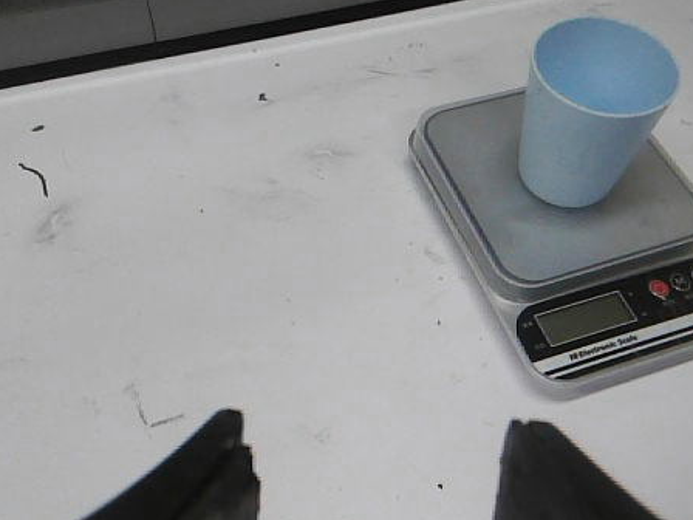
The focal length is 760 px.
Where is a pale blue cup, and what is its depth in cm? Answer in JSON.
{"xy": [602, 76], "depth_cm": 42.3}
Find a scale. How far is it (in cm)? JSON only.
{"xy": [613, 290], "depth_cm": 43.0}
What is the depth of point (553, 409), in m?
0.41
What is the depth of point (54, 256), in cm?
44.4
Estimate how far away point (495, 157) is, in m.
0.46
